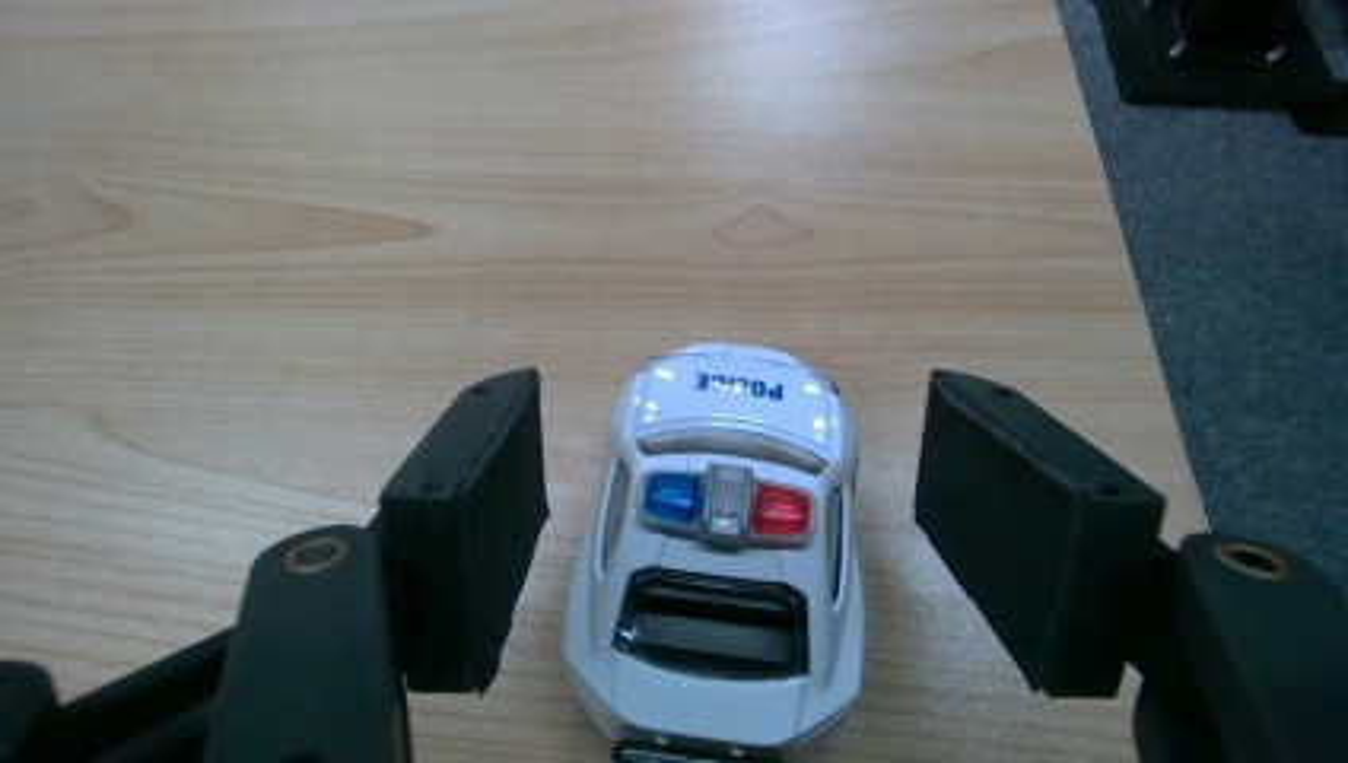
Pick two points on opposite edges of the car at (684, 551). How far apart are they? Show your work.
True size ≈ 3.8 cm
Endpoints: (580, 551), (853, 551)
Size in pixels = 853 - 580 = 273 px
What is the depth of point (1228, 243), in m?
0.92
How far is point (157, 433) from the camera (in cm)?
13.4
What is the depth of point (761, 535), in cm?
8.3
